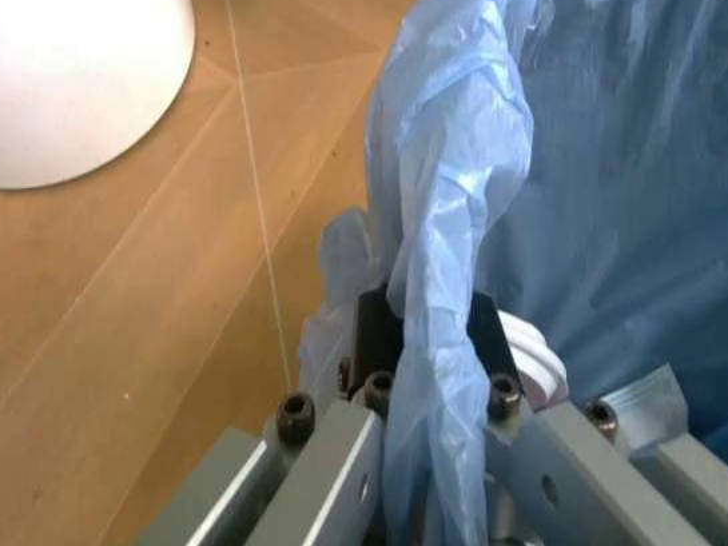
The distance from the camera to the point at <59, 274> is nineteen inches.
The distance from the camera to the point at <30, 115> is seventeen inches.
The distance from the camera to the bag near <452, 199> is four inches.
The distance from the camera to the point at <63, 107> is eighteen inches.
The distance from the camera to the point at <174, 319> is eighteen inches.
The distance from the camera to the point at <120, 491> is sixteen inches.
